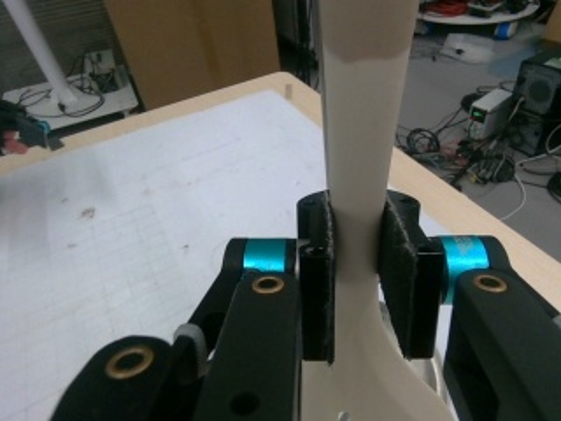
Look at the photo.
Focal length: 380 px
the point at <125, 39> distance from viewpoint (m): 1.80
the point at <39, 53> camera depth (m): 1.98
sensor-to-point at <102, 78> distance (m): 2.17
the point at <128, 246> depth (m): 0.44
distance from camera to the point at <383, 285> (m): 0.10
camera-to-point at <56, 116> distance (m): 2.06
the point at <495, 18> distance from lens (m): 2.25
